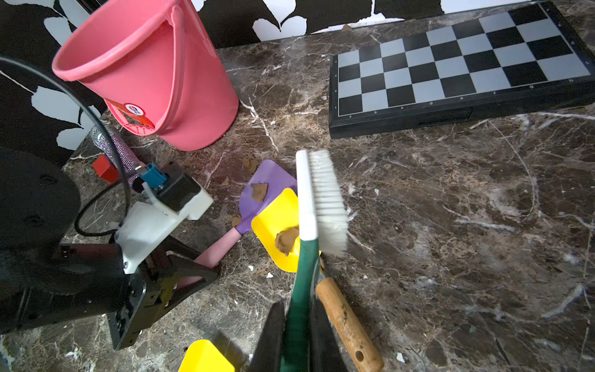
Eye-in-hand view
From the camera, how far is the surface at (530,285) (centimeters)?
18 cm
Is the surface at (264,355) nearer to the point the photo was taken from than the surface at (482,145)?
yes
ok so the surface at (134,122) and the surface at (53,190), which one is further away from the camera in this shot
the surface at (134,122)
Estimate the camera's range to the surface at (208,86). Answer in centimeters.
32 cm
What's the depth of the surface at (510,167) in this frame (centimeters)?
23 cm
Estimate the true distance between the surface at (264,355) and the surface at (530,285). Answer in centimeters.
25 cm
